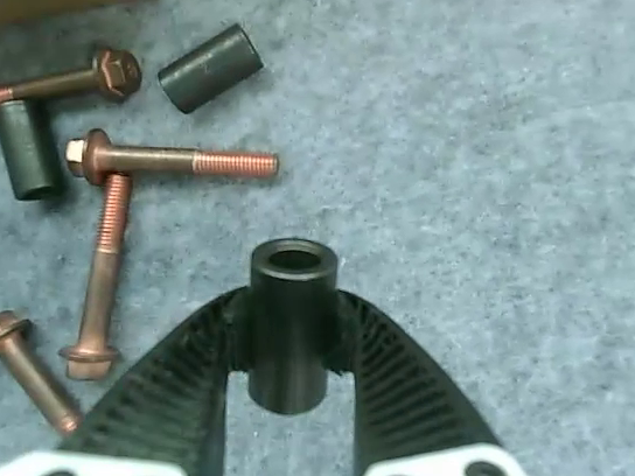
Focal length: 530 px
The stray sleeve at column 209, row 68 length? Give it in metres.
About 0.034 metres.
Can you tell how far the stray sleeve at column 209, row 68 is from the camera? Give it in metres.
0.183 metres from the camera.
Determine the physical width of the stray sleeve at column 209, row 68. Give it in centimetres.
The stray sleeve at column 209, row 68: about 1.7 centimetres.
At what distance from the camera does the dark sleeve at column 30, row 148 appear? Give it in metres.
0.191 metres from the camera.
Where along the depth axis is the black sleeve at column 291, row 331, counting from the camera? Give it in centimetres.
Close to 10.7 centimetres.
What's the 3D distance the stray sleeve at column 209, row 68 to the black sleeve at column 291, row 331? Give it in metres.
Estimated: 0.111 metres.
